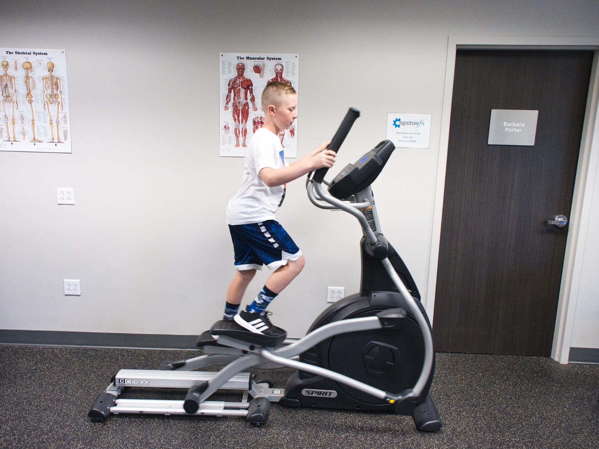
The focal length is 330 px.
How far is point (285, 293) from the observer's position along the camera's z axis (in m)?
2.12

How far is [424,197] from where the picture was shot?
205 centimetres

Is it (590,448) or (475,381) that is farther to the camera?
(475,381)

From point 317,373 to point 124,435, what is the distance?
2.86ft

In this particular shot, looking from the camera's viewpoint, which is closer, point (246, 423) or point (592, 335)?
point (246, 423)

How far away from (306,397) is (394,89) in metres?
1.75

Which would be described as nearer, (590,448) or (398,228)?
(590,448)

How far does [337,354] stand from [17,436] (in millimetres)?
1413

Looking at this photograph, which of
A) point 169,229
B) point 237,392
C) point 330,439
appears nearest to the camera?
point 330,439

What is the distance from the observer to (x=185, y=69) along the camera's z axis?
1.93 meters

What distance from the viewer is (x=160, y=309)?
2.13 m

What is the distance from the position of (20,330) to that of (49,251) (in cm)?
58

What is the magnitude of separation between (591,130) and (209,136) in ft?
7.39

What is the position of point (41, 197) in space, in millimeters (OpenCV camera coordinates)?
(-1621, -171, 2023)

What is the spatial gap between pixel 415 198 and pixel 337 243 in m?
0.55

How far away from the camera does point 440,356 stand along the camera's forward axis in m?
2.17

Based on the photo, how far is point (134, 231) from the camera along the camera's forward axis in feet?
6.75

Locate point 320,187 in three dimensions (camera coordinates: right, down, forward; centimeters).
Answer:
(8, -15, 136)

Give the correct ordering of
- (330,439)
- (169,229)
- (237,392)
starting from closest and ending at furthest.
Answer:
(330,439)
(237,392)
(169,229)

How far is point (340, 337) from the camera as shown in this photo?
1.55 metres

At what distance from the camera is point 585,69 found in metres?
2.00

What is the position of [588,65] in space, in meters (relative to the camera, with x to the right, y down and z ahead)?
(1.70, -0.93, 1.99)

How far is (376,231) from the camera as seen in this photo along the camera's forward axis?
4.91ft
